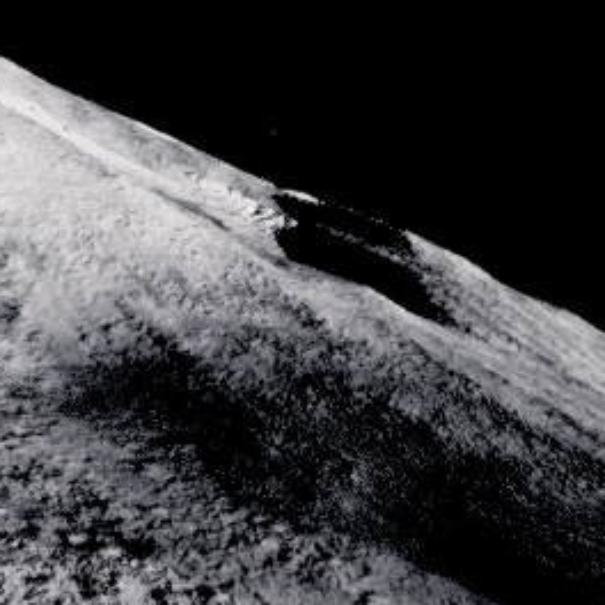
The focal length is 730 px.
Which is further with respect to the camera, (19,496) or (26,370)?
(26,370)

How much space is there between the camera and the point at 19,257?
75.8 meters

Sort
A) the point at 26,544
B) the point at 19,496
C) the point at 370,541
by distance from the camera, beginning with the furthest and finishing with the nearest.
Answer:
the point at 370,541
the point at 19,496
the point at 26,544

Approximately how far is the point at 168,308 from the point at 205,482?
40.6m

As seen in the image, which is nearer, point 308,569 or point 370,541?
point 308,569

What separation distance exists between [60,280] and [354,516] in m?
44.0

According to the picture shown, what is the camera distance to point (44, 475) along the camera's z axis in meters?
35.5

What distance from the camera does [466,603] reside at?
106ft

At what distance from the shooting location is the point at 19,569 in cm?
2196

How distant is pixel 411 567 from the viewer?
36629 millimetres

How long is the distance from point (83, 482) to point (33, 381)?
71.5 ft

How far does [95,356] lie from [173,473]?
24.7 meters

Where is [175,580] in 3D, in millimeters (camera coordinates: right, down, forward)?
(-4255, 9800, 25454)

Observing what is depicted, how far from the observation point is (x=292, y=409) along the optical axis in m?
65.0

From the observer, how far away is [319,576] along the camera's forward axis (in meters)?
31.2

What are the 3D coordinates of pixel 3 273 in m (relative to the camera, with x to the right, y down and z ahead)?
(-26.31, -1.93, 71.71)

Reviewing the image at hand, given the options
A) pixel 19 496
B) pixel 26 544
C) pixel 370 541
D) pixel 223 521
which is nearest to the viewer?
pixel 26 544

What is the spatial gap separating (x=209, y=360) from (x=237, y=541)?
129ft

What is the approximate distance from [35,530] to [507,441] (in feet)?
184

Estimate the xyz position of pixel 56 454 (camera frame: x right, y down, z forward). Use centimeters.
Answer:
(-1263, 834, 4031)

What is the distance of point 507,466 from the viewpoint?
6304 cm

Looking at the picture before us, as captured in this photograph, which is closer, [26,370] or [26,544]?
[26,544]

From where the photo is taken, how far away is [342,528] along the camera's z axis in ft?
134
